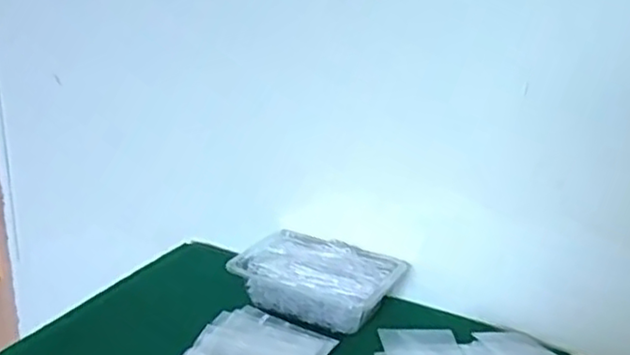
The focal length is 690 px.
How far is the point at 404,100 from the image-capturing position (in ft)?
3.454

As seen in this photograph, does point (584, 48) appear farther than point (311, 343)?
Yes

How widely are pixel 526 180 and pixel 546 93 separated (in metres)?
0.130

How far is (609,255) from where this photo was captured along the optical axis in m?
0.942

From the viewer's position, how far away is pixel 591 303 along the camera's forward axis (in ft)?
3.102

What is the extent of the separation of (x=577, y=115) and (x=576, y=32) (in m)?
0.116

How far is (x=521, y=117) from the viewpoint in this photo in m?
0.998

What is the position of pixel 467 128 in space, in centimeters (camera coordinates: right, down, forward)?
(22.8, -7.4, 102.8)

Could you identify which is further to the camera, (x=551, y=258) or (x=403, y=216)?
(x=403, y=216)

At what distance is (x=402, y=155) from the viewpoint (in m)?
1.083

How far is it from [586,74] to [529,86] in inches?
3.09

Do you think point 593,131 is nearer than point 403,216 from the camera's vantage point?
Yes

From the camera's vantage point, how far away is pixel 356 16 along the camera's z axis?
3.359 feet

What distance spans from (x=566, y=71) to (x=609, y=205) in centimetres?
19.6

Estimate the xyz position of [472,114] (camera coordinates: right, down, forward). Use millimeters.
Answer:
(234, -94, 1020)

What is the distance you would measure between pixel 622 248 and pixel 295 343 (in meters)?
0.499

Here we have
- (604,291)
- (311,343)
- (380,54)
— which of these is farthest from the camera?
(380,54)

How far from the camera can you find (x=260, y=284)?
0.763m

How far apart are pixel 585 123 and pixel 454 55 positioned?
20.8 cm

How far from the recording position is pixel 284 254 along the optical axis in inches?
30.99

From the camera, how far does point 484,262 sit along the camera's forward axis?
3.414ft

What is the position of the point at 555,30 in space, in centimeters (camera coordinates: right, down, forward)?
(34.0, -20.8, 96.9)

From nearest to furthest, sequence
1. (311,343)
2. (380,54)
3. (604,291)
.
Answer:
1. (311,343)
2. (604,291)
3. (380,54)
